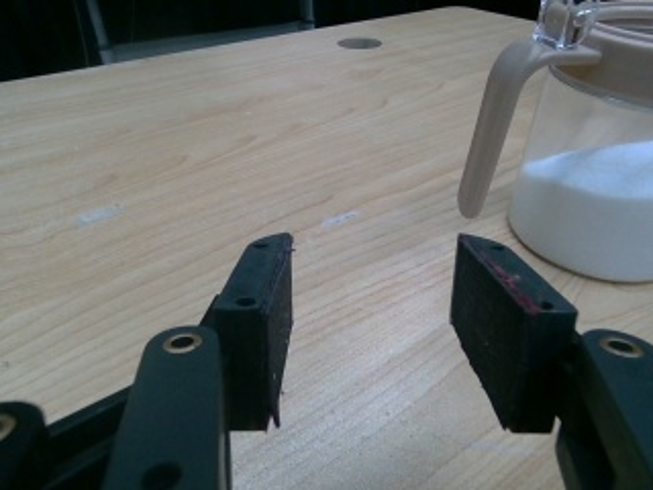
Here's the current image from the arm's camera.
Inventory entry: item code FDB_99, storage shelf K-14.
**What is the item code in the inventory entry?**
The item code is FDB_99.

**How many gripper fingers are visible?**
There are two gripper fingers visible.

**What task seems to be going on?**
The open gripper seems to be getting ready to handle something on the table, perhaps the container on the right.

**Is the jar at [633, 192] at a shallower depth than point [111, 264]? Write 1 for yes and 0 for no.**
1

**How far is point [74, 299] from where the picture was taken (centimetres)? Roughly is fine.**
18 centimetres

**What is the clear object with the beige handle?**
It is a jar holding a white powdery or granular substance.

